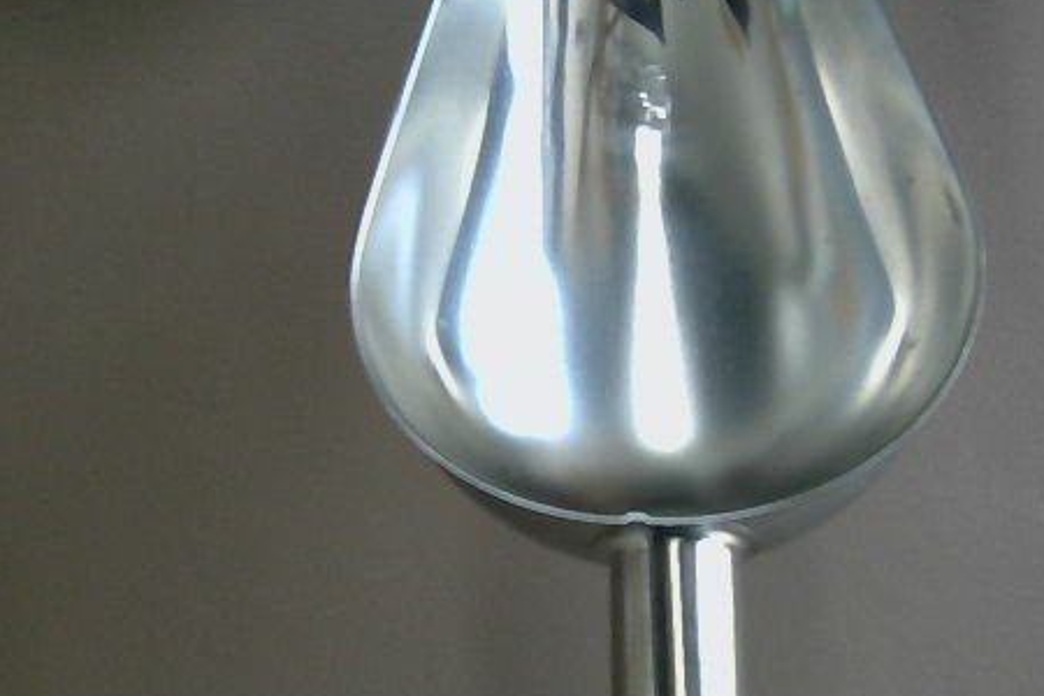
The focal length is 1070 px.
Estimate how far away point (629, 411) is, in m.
0.119
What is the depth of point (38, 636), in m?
0.305
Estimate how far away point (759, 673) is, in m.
0.305
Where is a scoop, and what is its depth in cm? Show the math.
Position in the image: (667, 277)
Edge pixels: (357, 336), (855, 492)
Size in pixels = √((855 - 357)² + (492 - 336)²) = 522 px
Physical size ≈ 6.1 cm
Distance = focal length · physical size / size in pixels = 1070 · 6.1 / 522 = 12.5 cm
